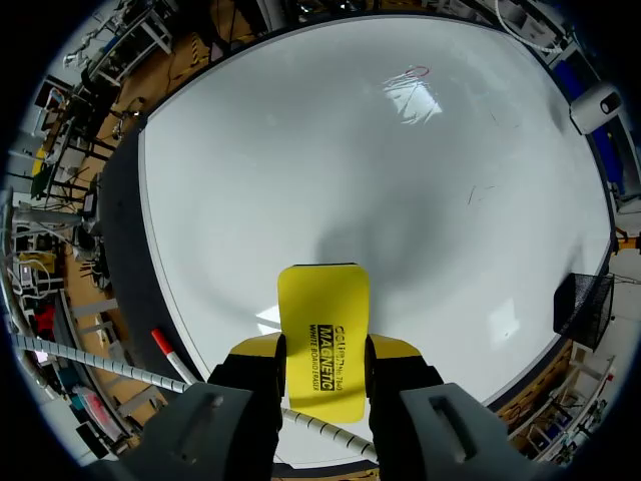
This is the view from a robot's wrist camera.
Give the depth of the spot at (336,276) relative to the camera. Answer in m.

0.106 metres

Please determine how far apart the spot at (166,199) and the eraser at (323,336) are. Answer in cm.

22.8 centimetres

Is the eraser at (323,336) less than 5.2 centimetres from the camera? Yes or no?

no

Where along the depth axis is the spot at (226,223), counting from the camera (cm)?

18.5 centimetres

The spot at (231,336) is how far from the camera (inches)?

7.2 inches

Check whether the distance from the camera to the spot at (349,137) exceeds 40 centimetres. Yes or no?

no

